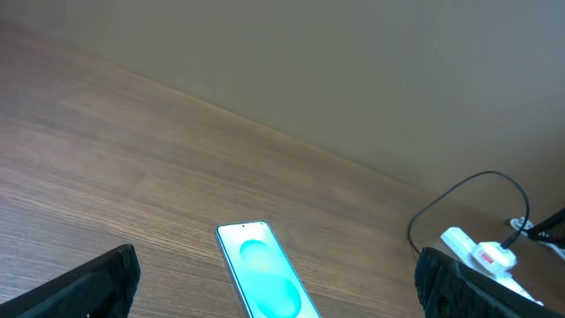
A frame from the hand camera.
Prompt: Still short of the phone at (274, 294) after the jaws advance 30 cm straight ahead?
Response: No

Prompt: How far left or right should I steer the arm to line up with the phone?
Response: Left: 0.8 cm

Prompt: Going by the picture from the wrist, should the gripper shift up or shift down to point at the phone?
Response: Down

